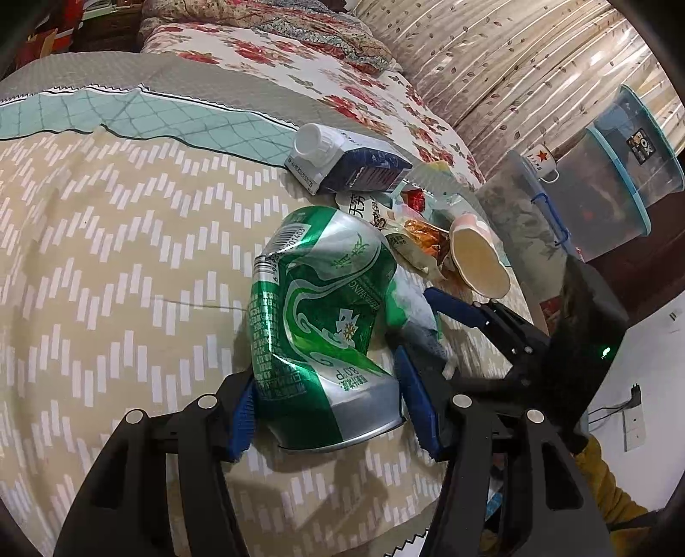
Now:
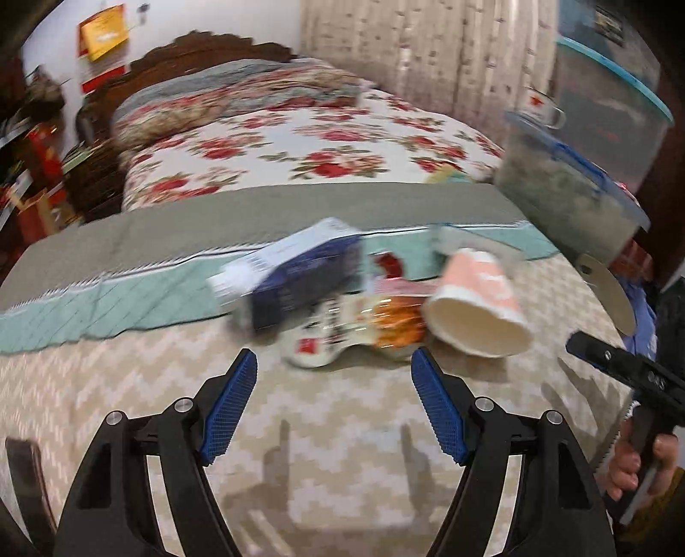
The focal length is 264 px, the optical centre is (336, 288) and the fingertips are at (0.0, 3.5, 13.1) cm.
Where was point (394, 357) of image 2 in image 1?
[414, 262]
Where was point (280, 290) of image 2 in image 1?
[358, 167]
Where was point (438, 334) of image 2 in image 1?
[452, 258]
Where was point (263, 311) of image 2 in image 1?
[339, 175]
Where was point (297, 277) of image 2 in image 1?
[372, 165]
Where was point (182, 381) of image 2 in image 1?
[229, 203]
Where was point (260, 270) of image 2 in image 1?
[352, 143]
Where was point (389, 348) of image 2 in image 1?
[416, 251]
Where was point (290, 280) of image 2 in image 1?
[367, 164]
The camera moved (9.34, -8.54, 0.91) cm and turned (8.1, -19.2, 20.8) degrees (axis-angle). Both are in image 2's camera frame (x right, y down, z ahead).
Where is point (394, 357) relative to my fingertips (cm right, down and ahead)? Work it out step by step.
In image 1: (414, 262)
Lens distortion: small
Corrected for the turn = (414, 262) rotated by (-8.1, 19.2, -20.8) degrees = (511, 250)
Parallax in x = 511 - 394 = 117 px
Pixels from centre = 511 - 336 = 175 px
Depth = (focal length * move right - pixels from centre * move ahead) / parallax = (264 * 9.34 - 175 * 0.91) / 117 = (2465.76 - 159.25) / 117 = 2306.51 / 117 = 19.7 cm
Right of the camera ~ 4.6 cm
Down from the camera ~ 5.3 cm
Offset = (right, down, depth) - fingertips = (4.6, 5.3, 19.7) - (0.0, 3.5, 13.1) = (4.6, 1.8, 6.6) cm
Would closing now pinch that exact spot? no
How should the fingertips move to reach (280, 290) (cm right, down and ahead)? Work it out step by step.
In image 1: (358, 167)
Lens distortion: small
Corrected for the turn = (358, 167) rotated by (-8.1, 19.2, -20.8) degrees = (407, 188)
Parallax in x = 407 - 280 = 127 px
Pixels from centre = 407 - 336 = 71 px
Depth = (focal length * move right - pixels from centre * move ahead) / parallax = (264 * 9.34 - 71 * 0.91) / 127 = (2465.76 - 64.61) / 127 = 2401.15 / 127 = 18.9 cm
Right of the camera = (x - centre x) * depth / focal length = (280 - 336) * 18.9 / 264 = -4.0 cm
Down from the camera = (y - centre y) * depth / focal length = (290 - 288) * 18.9 / 264 = 0.1 cm
Offset = (right, down, depth) - fingertips = (-4.0, 0.1, 18.9) - (0.0, 3.5, 13.1) = (-4.0, -3.4, 5.8) cm
Would closing now pinch that exact spot? no
